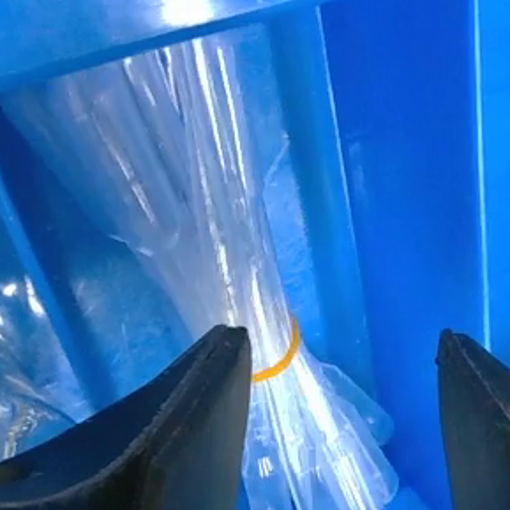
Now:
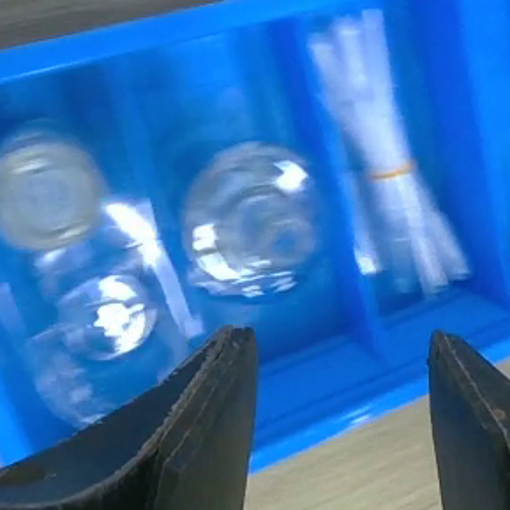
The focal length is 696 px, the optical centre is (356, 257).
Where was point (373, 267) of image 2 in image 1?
hidden
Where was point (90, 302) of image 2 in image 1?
out of view
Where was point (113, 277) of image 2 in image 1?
out of view
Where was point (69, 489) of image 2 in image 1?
on the gripper
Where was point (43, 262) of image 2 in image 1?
out of view
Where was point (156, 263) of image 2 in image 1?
out of view
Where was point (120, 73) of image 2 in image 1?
out of view
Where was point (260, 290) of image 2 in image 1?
out of view
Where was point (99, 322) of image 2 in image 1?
out of view
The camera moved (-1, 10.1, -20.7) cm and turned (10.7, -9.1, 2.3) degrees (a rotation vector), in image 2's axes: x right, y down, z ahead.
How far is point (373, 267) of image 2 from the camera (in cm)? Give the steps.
Same point in image 1: hidden, so can't triangulate
Depth ≈ 39.2 cm
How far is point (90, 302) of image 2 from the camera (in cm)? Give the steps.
Same point in image 1: out of view, so can't triangulate
Depth ≈ 30.5 cm
